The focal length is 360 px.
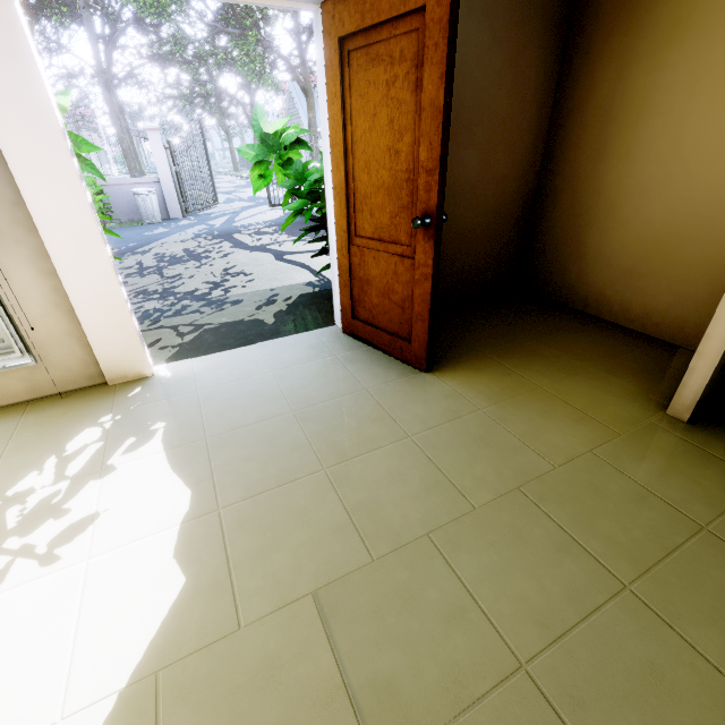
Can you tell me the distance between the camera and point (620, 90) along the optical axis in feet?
8.86

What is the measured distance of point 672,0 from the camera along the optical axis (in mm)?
2332

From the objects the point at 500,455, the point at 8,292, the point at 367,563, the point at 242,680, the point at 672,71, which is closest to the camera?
the point at 242,680

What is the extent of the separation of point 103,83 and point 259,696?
123 ft

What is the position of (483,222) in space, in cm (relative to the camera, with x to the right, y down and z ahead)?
(113, -131, 340)

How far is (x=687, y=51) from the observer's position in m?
2.33

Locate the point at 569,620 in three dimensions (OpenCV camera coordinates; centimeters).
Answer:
(68, 85, 119)

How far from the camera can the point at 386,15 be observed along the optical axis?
5.98ft

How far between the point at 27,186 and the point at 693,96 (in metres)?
4.02

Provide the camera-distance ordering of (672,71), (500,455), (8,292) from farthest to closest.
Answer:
1. (672,71)
2. (8,292)
3. (500,455)

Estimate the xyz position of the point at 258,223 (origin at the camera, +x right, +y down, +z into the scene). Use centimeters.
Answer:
(-299, -400, 1045)

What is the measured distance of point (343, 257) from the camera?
109 inches

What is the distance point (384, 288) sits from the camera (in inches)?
101

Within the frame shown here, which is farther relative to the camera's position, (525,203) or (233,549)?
(525,203)

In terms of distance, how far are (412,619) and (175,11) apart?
2561 centimetres

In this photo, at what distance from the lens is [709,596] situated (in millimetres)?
1242

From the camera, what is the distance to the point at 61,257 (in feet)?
6.90

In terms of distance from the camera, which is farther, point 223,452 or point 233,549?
point 223,452

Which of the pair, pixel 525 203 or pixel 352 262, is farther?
pixel 525 203

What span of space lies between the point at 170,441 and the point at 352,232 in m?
1.81

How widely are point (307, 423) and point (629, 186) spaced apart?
302 cm

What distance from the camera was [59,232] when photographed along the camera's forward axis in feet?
6.73

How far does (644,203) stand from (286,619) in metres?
3.51
